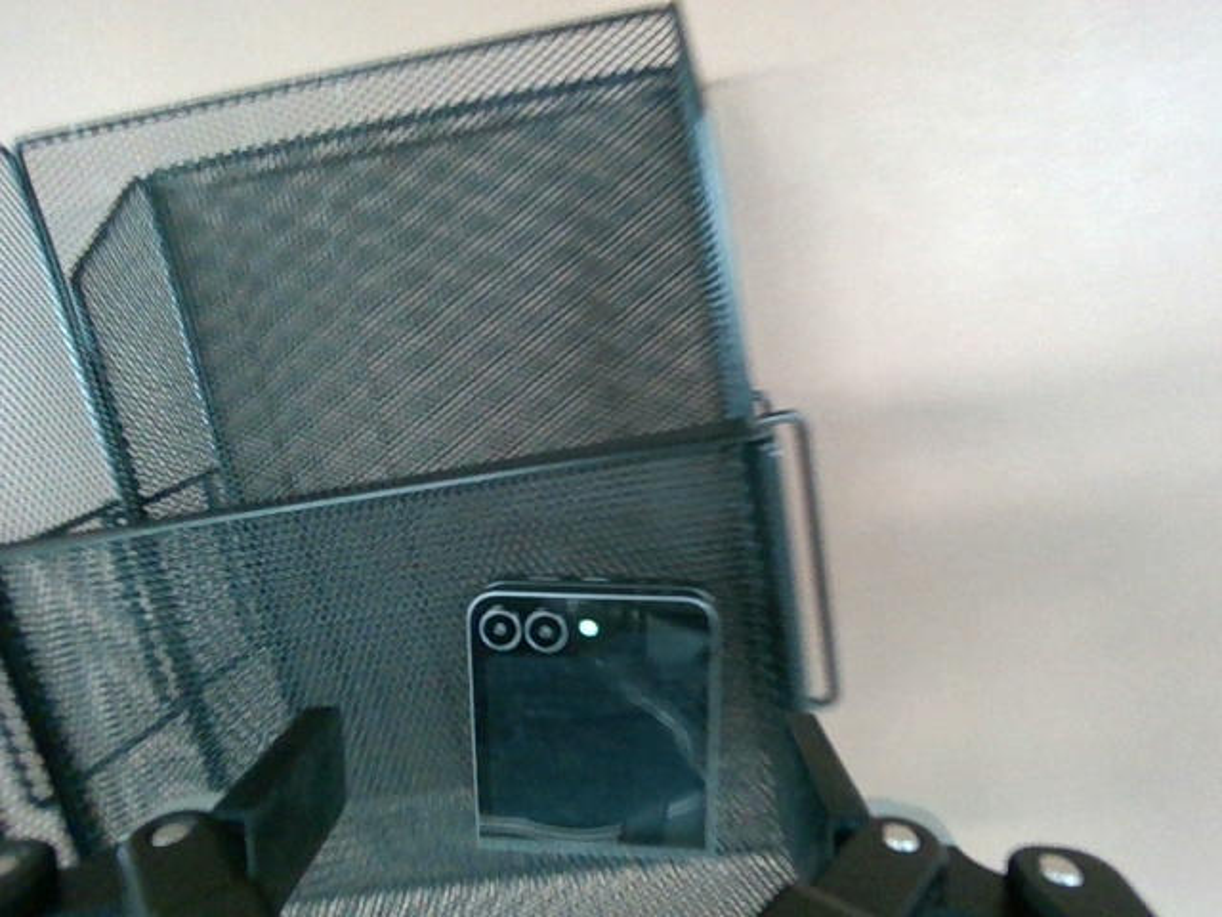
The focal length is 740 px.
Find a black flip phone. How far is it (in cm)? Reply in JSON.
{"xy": [594, 717], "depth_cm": 21.5}
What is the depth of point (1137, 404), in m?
0.33
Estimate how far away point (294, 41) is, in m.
0.32
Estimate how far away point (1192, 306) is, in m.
0.32
